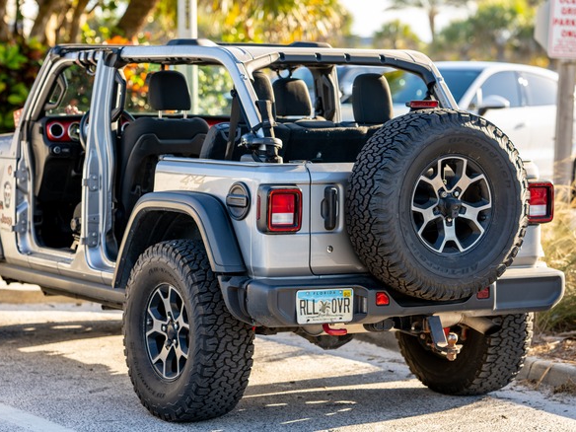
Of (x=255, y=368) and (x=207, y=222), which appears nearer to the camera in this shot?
(x=207, y=222)

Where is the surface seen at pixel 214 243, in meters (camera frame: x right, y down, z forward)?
(-0.32, 0.12, 5.52)

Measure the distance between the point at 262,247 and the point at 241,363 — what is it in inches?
22.7

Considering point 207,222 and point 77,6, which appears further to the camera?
point 77,6

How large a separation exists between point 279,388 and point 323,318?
1408mm

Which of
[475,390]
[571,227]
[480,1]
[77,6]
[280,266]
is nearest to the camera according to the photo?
[280,266]

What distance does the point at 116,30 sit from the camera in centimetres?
1767

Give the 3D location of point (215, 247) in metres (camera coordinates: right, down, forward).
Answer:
(-0.32, 0.14, 5.52)

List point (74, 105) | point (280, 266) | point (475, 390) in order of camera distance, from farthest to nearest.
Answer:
1. point (74, 105)
2. point (475, 390)
3. point (280, 266)

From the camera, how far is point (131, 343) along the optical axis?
606cm

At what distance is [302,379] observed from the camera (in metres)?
7.02

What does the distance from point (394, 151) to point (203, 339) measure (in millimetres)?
1186

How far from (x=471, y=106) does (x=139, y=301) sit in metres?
7.65

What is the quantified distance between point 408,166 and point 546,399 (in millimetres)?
1886

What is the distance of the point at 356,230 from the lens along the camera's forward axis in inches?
214

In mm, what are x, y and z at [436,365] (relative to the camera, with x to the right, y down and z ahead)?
(782, 788, 6675)

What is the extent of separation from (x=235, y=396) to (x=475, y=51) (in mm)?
60450

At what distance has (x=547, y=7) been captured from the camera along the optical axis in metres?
10.4

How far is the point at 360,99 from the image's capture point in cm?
662

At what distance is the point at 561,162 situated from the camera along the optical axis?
34.3 ft

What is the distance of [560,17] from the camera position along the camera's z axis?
33.8 feet

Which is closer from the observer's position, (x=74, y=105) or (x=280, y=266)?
(x=280, y=266)

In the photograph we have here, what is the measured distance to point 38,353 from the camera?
764 centimetres
